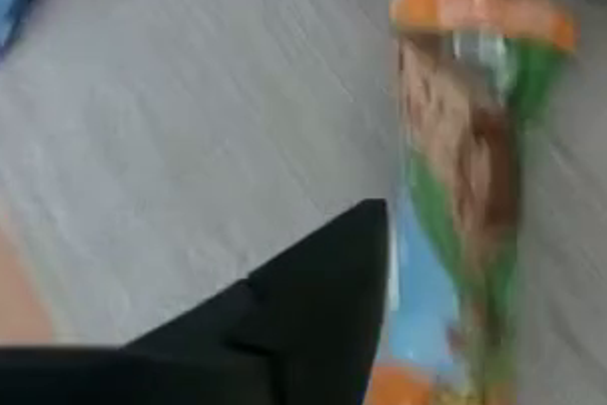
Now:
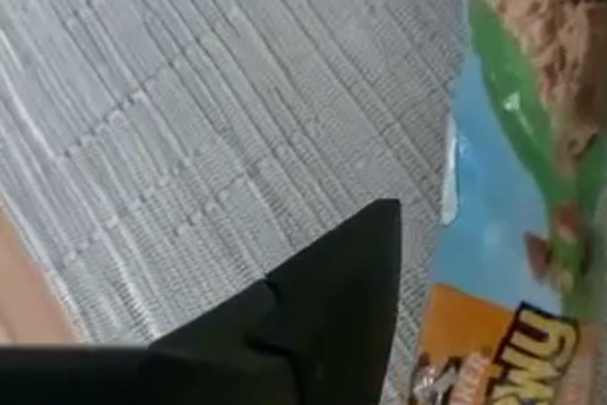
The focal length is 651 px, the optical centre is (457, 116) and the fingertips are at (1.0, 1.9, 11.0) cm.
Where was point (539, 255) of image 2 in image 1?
[455, 341]
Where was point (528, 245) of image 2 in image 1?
[447, 333]
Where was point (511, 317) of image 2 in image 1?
[437, 390]
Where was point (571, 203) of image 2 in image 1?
[481, 296]
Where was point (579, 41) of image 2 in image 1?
[484, 167]
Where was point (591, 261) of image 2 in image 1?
[501, 341]
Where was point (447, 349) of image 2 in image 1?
out of view
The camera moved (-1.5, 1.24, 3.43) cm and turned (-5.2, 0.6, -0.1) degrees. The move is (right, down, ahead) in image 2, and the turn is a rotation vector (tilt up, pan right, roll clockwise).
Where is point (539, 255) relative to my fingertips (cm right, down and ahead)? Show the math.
Same point in image 1: (455, 341)
Lens distortion: small
With the camera's turn undone = (455, 341) rotated by (5.2, -0.6, 0.1) degrees = (448, 277)
Parallax in x = 448 - 539 = -91 px
Pixels from centre = 448 - 457 = -9 px
Depth = (focal length · move right - pixels from centre · move ahead) / parallax = (651 · (-1.5) - (-9) · 3.43) / (-91) = (-976.5 - (-30.87)) / (-91) = -945.63 / (-91) = 10.4 cm
Right of the camera = (x - centre x) · depth / focal length = (539 - 457) · 10.4 / 651 = 1.3 cm
Down from the camera = (y - centre y) · depth / focal length = (255 - 116) · 10.4 / 651 = 2.2 cm
From the fingertips = (right, down, depth) - fingertips = (1.3, 2.2, 10.4) - (1.0, 1.9, 11.0) = (0.3, 0.3, -0.6) cm
Between the fingers? yes
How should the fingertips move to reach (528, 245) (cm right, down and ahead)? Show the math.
Same point in image 1: (447, 333)
Lens distortion: small
With the camera's turn undone = (447, 333) rotated by (5.2, -0.6, 0.1) degrees = (440, 269)
Parallax in x = 440 - 528 = -88 px
Pixels from centre = 440 - 457 = -17 px
Depth = (focal length · move right - pixels from centre · move ahead) / parallax = (651 · (-1.5) - (-17) · 3.43) / (-88) = (-976.5 - (-58.31)) / (-88) = -918.19 / (-88) = 10.4 cm
Right of the camera = (x - centre x) · depth / focal length = (528 - 457) · 10.4 / 651 = 1.1 cm
Down from the camera = (y - centre y) · depth / focal length = (245 - 116) · 10.4 / 651 = 2.1 cm
From the fingertips = (right, down, depth) - fingertips = (1.1, 2.1, 10.4) - (1.0, 1.9, 11.0) = (0.1, 0.2, -0.6) cm
Between the fingers? yes
